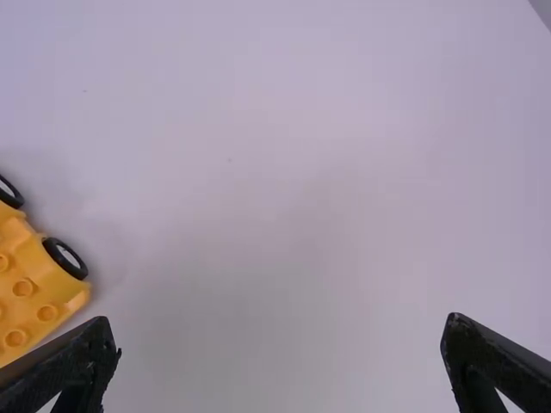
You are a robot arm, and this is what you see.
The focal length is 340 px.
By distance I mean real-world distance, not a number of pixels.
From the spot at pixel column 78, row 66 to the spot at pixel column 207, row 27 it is eight centimetres.
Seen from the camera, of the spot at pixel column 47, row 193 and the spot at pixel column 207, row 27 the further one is the spot at pixel column 207, row 27.
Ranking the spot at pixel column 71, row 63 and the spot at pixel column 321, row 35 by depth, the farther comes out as the spot at pixel column 321, row 35.
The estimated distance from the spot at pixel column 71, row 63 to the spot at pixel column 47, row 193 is eight centimetres.
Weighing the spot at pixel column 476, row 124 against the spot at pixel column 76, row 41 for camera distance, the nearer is the spot at pixel column 76, row 41.
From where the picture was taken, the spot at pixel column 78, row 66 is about nineteen centimetres away.
